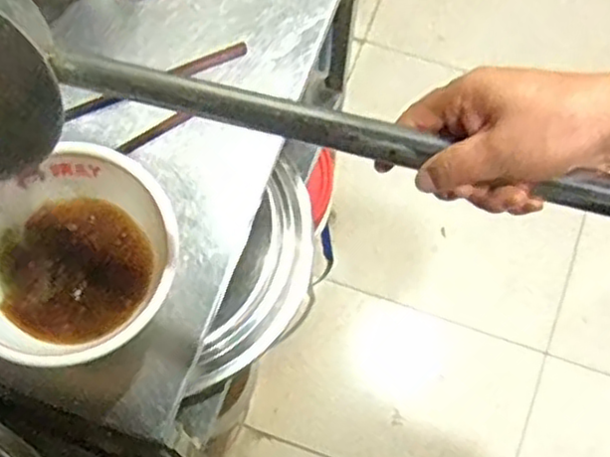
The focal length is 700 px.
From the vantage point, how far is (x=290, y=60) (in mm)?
782

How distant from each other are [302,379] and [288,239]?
497 mm

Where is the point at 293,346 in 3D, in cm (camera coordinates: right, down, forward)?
(-2.5, 24.8, 143.8)

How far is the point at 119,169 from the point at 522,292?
1.076 m

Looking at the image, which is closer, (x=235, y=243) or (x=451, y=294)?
(x=235, y=243)

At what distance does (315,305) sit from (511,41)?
77.5 cm

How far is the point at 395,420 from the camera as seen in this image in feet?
4.549

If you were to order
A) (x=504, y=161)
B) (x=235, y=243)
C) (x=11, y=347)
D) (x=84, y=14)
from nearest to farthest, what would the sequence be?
1. (x=504, y=161)
2. (x=11, y=347)
3. (x=235, y=243)
4. (x=84, y=14)

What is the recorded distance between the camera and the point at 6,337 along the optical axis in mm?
572

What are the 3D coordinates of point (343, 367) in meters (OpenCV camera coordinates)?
(0.081, 0.291, 1.433)

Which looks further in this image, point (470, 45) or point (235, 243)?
point (470, 45)

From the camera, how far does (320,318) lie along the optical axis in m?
1.464

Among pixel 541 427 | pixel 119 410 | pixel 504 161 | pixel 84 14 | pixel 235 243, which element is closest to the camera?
pixel 504 161

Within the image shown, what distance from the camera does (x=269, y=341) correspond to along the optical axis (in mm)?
986

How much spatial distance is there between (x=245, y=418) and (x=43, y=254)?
32.46 inches

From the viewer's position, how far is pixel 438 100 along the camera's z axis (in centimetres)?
46.4

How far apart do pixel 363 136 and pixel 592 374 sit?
1.183 meters

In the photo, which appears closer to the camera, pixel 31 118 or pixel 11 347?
pixel 11 347

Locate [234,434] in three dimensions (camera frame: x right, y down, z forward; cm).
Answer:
(-14.1, 41.4, 134.9)

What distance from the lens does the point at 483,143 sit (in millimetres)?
430

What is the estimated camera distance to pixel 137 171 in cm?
61.5

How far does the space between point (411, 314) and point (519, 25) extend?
74.1 cm

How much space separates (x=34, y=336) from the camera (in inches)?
23.58
